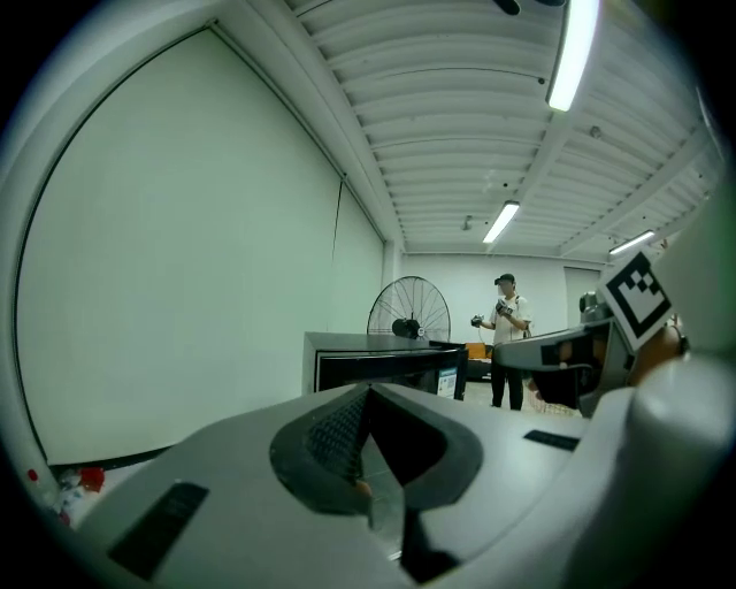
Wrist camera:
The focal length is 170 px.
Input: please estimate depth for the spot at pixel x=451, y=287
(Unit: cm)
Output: 373.2cm
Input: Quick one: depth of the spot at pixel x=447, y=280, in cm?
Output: 377.9cm
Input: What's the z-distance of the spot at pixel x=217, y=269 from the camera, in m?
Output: 0.636m
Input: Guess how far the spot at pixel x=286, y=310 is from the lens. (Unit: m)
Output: 1.048m
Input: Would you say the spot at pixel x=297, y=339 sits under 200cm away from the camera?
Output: yep
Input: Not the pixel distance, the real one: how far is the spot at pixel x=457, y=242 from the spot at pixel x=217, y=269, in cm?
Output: 424.9cm
